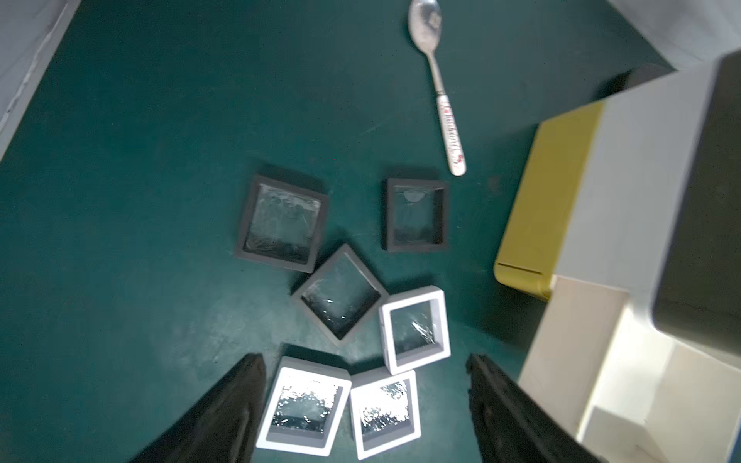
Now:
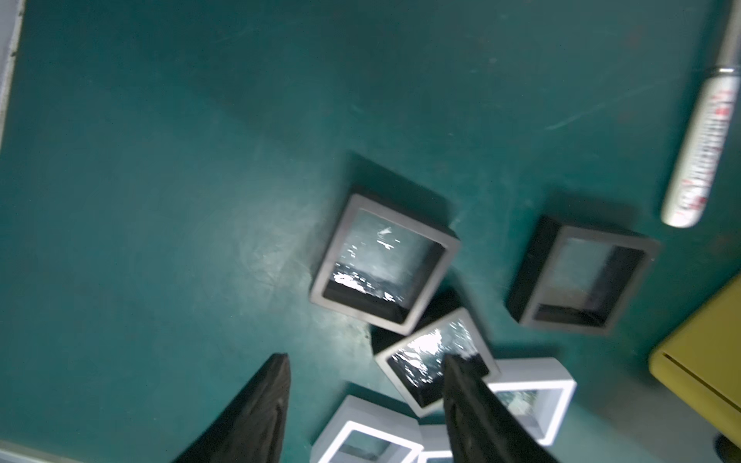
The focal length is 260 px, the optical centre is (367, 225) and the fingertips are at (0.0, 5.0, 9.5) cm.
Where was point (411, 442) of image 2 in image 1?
[341, 379]
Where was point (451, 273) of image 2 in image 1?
[337, 229]
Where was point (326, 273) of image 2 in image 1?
[241, 232]
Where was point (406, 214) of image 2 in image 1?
[291, 184]
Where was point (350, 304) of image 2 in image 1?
[264, 254]
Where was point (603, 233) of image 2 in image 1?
[413, 180]
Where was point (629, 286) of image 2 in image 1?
[444, 211]
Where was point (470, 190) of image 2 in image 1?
[333, 171]
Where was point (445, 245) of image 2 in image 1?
[321, 200]
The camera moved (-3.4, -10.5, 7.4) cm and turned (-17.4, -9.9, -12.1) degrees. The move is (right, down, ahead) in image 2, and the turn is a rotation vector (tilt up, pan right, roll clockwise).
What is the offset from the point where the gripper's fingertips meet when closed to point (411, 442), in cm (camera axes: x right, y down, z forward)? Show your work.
In image 1: (341, 379)
Lens distortion: small
With the camera's turn undone = (341, 379) rotated by (17.4, 9.9, 12.1) degrees = (366, 282)
Parallax in y = 282 - 442 = -160 px
Pixels from centre = 282 - 225 = 57 px
Depth = (focal length * move down - pixels from centre * move ahead) / parallax = (260 * (-10.5) - 57 * 7.4) / (-160) = (-2730 - 421.8) / (-160) = -3151.8 / (-160) = 19.7 cm
Right of the camera ~ 3.4 cm
Down from the camera ~ 15.5 cm
From the fingertips = (right, down, depth) - fingertips = (3.4, 15.5, 19.7) - (0.0, 5.0, 9.5) = (3.4, 10.5, 10.2) cm
Is that point where the fingertips would close? no
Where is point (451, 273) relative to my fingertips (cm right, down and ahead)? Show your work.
In image 1: (337, 229)
Lens distortion: small
With the camera's turn undone = (337, 229) rotated by (17.4, 9.9, 12.1) degrees = (390, 147)
Parallax in y = 147 - 273 = -126 px
Pixels from centre = 147 - 225 = -78 px
Depth = (focal length * move down - pixels from centre * move ahead) / parallax = (260 * (-10.5) - (-78) * 7.4) / (-126) = (-2730 - (-577.2)) / (-126) = -2152.8 / (-126) = 17.1 cm
Right of the camera ~ 5.5 cm
Down from the camera ~ 3.0 cm
From the fingertips = (right, down, depth) - fingertips = (5.5, 3.0, 17.1) - (0.0, 5.0, 9.5) = (5.5, -2.0, 7.6) cm
Is that point where the fingertips would close? no
